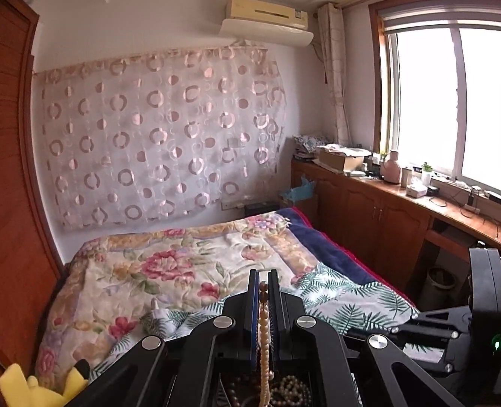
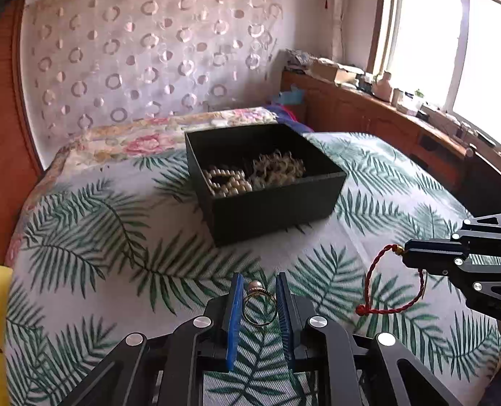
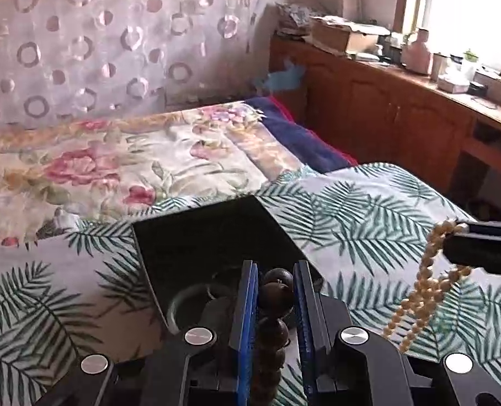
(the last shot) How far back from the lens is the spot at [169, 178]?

100.6 cm.

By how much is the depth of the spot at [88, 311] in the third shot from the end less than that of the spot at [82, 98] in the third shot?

114.0 cm.

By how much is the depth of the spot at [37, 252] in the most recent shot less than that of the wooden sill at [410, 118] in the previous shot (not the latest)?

70.6 cm.

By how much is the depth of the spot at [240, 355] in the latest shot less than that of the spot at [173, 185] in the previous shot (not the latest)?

17.7 cm.

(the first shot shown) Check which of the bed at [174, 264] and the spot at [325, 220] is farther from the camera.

The spot at [325, 220].

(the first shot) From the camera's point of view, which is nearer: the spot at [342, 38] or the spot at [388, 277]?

The spot at [388, 277].

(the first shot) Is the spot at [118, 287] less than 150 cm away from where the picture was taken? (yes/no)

Yes.

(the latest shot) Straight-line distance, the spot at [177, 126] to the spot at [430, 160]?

110.6 cm.

